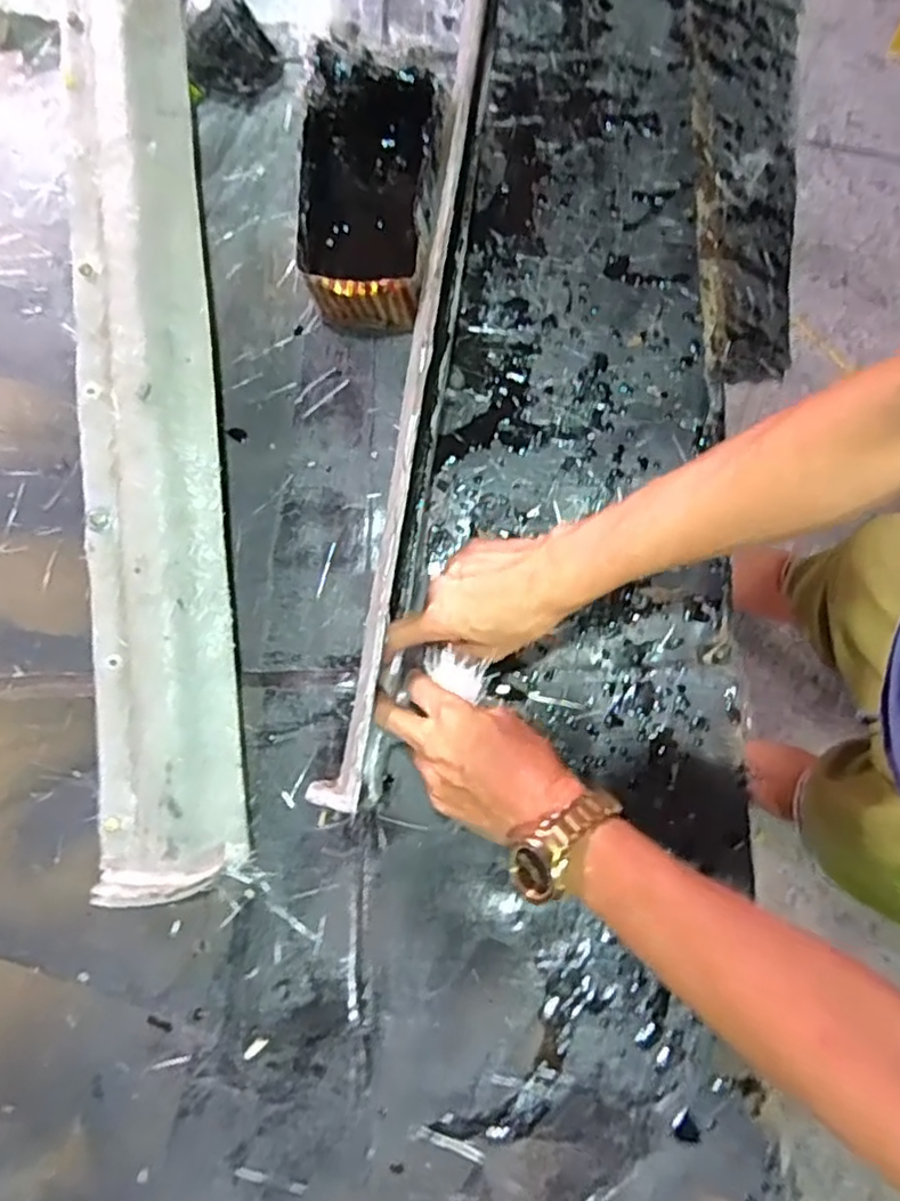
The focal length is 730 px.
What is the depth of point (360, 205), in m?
0.53
